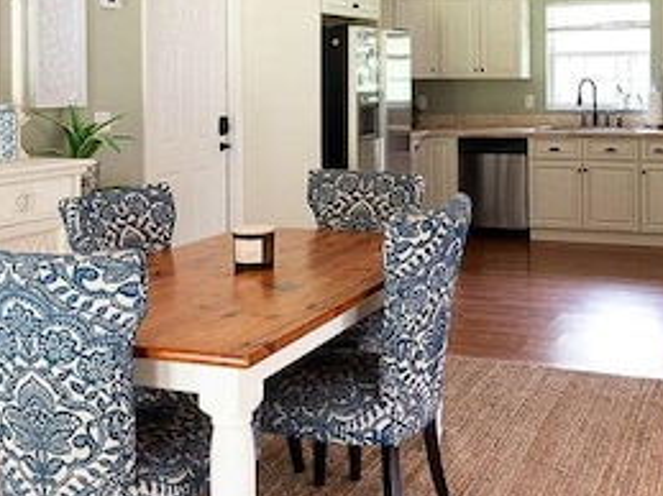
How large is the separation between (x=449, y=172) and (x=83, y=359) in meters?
6.23

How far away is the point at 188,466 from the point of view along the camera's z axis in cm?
231

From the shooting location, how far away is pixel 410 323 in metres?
2.56

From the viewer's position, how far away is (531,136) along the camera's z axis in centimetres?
763

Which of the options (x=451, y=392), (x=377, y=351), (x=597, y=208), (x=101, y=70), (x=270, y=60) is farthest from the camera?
(x=597, y=208)

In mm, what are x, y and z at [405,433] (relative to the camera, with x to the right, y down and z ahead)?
(208, 497, 2633)

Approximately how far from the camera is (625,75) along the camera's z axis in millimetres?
7880

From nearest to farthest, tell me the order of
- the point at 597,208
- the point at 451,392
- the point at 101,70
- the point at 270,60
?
the point at 451,392
the point at 101,70
the point at 270,60
the point at 597,208

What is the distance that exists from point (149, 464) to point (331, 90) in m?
4.48

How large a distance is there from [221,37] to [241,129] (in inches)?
24.4

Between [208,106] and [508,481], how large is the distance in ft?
11.9

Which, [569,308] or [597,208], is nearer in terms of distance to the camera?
[569,308]

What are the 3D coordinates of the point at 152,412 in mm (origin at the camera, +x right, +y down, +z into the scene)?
(-457, 423, 2617)

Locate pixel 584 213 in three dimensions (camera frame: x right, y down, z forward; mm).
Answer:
(2048, -274, 7506)

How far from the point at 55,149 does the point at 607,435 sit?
3.08m

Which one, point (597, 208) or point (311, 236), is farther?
point (597, 208)

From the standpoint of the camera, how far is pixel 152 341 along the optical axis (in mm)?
2186

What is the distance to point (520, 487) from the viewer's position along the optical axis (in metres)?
3.15

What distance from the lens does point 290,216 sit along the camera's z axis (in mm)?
6249

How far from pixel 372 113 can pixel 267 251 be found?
13.0 feet

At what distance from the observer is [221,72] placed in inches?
244

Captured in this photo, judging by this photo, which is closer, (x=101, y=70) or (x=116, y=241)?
(x=116, y=241)

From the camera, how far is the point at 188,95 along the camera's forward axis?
5917mm
